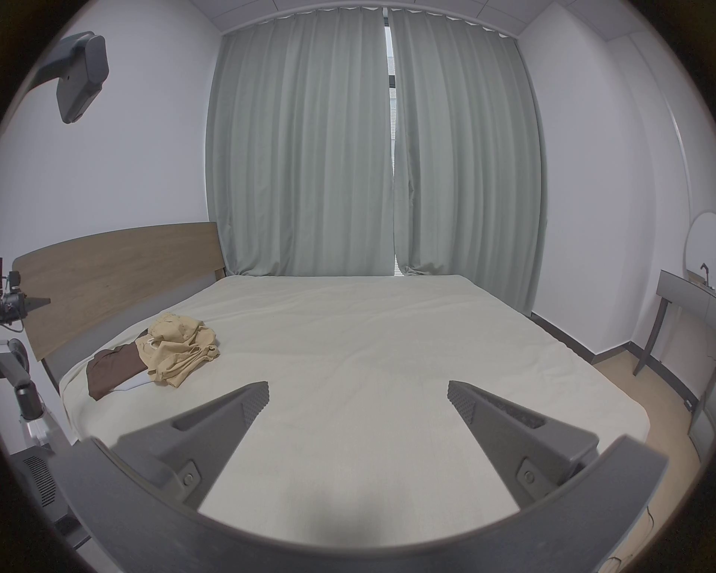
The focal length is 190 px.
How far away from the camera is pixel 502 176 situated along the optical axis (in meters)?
1.145

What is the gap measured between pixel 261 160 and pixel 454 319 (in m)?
1.647

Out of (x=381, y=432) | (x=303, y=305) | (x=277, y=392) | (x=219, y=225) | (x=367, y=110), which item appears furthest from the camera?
(x=219, y=225)

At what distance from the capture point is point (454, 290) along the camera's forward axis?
43.86 inches

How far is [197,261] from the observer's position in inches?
45.41

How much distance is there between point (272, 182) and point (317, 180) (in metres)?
0.357

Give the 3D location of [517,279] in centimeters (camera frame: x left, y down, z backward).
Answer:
(-136.1, -6.4, -136.2)

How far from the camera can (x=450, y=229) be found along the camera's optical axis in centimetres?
133.6

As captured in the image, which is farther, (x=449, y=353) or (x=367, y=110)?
(x=367, y=110)

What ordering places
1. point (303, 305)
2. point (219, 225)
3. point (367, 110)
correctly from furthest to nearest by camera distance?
point (219, 225), point (367, 110), point (303, 305)

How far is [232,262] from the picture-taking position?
1474 millimetres

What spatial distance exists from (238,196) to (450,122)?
1706mm

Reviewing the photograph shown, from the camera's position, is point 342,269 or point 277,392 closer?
point 277,392

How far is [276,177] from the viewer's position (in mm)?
1257

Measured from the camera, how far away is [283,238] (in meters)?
1.424

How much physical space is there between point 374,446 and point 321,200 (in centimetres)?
141.4

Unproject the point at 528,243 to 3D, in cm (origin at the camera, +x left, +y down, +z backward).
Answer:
(-143.1, -36.0, -127.3)

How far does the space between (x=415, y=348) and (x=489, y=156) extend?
1.525 m

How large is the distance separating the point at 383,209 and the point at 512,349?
1150 millimetres

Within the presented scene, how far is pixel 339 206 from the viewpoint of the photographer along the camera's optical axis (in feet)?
4.413

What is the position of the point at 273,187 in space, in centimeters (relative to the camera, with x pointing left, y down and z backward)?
(63.5, -75.2, -129.5)

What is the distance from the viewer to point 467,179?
1.201 meters

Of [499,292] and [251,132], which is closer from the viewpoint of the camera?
[251,132]
